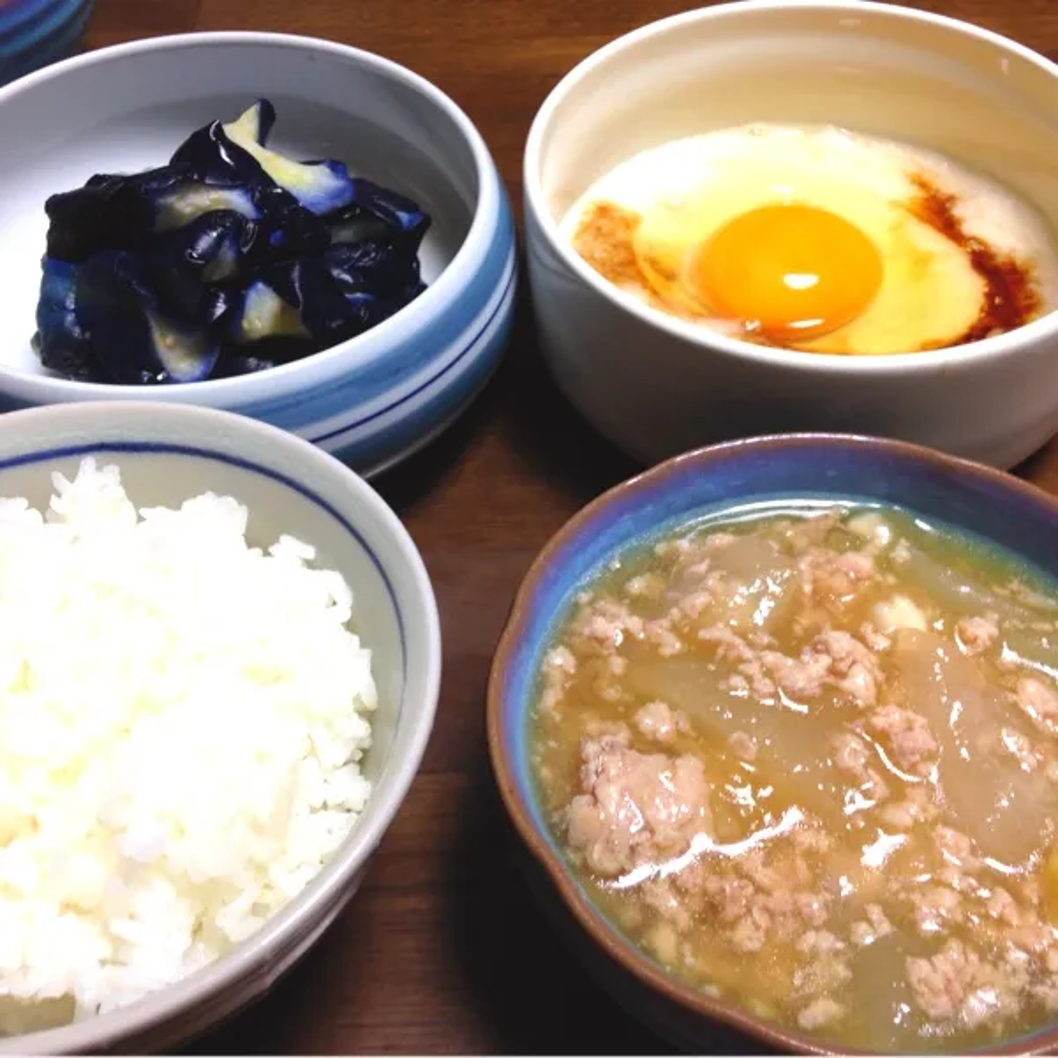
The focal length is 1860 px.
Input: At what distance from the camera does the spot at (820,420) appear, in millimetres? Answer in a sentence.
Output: Looking through the camera, the spot at (820,420) is about 342 mm away.
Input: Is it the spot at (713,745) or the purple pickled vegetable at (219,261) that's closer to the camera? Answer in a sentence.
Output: The nearer to the camera, of the spot at (713,745) and the purple pickled vegetable at (219,261), is the spot at (713,745).
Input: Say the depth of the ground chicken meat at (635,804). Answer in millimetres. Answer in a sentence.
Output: The picture puts the ground chicken meat at (635,804) at a depth of 299 mm.
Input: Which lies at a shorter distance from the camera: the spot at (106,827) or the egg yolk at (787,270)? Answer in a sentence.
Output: Looking at the spot at (106,827) and the egg yolk at (787,270), what sits nearer the lens is the spot at (106,827).
